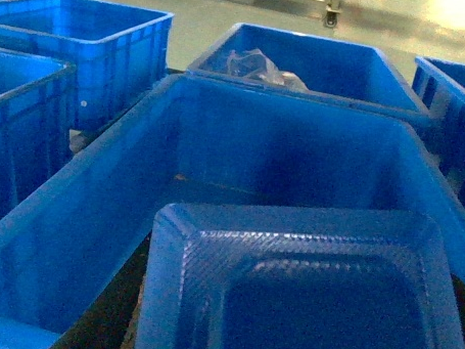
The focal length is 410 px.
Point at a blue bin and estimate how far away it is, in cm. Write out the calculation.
Location: (317, 287)
Edges: (145, 288), (452, 288)
Size in pixels = 452 - 145 = 307 px
Physical size ~ 5.0 cm
Distance = focal length * physical size / size in pixels = 410 * 5.0 / 307 = 6.7 cm
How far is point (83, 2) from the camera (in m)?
1.032
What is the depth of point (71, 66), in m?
0.533
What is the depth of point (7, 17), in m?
0.867
